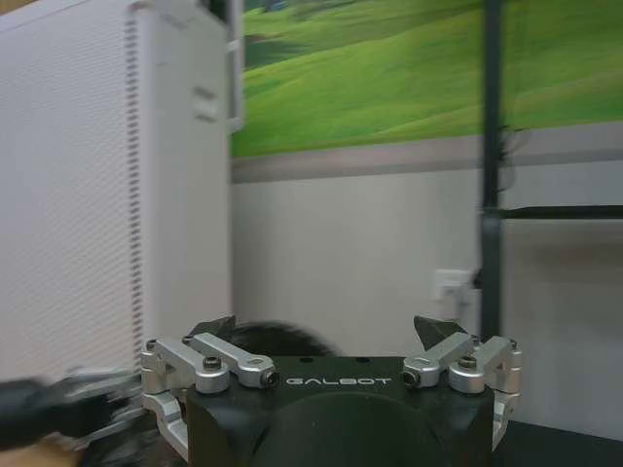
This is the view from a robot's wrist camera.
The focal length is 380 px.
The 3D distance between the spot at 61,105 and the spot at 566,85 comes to 112.4 cm.
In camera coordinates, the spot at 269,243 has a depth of 122.9 cm.
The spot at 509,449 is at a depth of 78.8 cm.
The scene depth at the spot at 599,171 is 84.3 cm.
